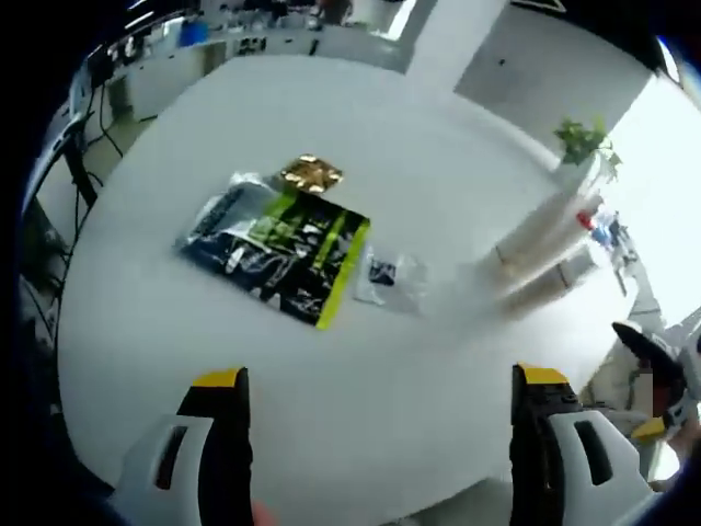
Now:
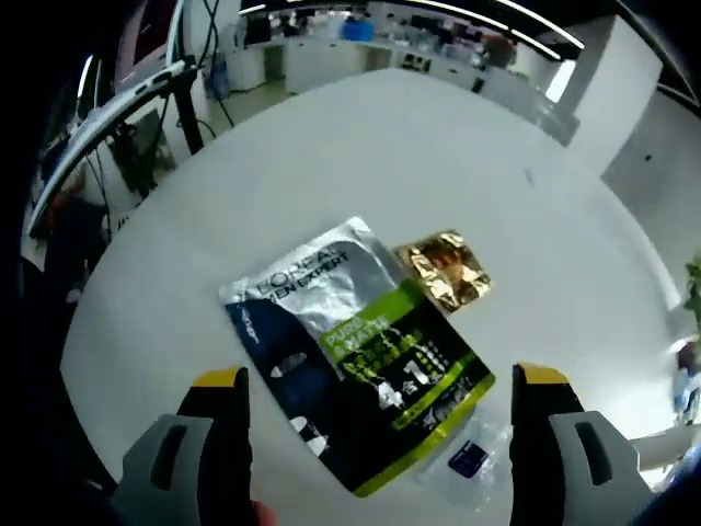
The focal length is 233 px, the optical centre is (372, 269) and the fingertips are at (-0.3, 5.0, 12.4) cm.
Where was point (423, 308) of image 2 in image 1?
[301, 198]
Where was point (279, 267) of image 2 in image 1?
[204, 214]
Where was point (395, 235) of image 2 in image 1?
[270, 168]
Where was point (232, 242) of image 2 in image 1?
[165, 217]
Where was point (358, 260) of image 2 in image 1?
[251, 189]
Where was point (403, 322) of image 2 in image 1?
[292, 209]
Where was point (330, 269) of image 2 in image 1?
[235, 200]
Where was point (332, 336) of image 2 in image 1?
[253, 231]
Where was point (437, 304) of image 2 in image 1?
[310, 192]
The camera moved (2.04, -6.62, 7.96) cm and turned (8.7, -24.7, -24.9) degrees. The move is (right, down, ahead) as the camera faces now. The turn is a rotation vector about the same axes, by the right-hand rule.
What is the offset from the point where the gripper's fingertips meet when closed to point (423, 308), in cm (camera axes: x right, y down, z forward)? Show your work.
In image 1: (301, 198)
Lens distortion: too large to triangulate
Estimated depth ≈ 15.1 cm
Right of the camera = (x − centre x) × depth / focal length = (423 − 372) × 15.1 / 233 = 3.3 cm
Down from the camera = (y − centre y) × depth / focal length = (308 − 269) × 15.1 / 233 = 2.5 cm
Offset = (right, down, depth) − fingertips = (3.3, 2.5, 15.1) − (-0.3, 5.0, 12.4) = (3.6, -2.5, 2.7) cm
Between the fingers? no
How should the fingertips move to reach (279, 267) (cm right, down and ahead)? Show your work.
In image 1: (204, 214)
Lens distortion: too large to triangulate
Estimated depth ≈ 15.2 cm
Right of the camera ≈ -6.4 cm
Down from the camera ≈ -0.1 cm
Offset = (right, down, depth) − fingertips = (-6.4, -0.1, 15.2) − (-0.3, 5.0, 12.4) = (-6.1, -5.1, 2.8) cm
Between the fingers? no
